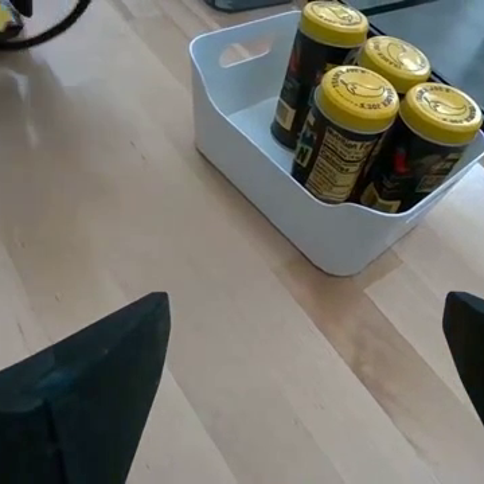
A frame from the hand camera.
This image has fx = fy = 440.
Query: In this image, is the lid located at <355, 94> narrower than 28 mm? Answer yes or no.
Result: No
Query: Tell me how far into the scene the lid located at <355, 94> sits, measured from the camera. I need it in mm.
Result: 251 mm
Query: How distant is the lid located at <355, 94> from the yellow-lidded round spice jar located at <436, 127> in mm?
Result: 51 mm
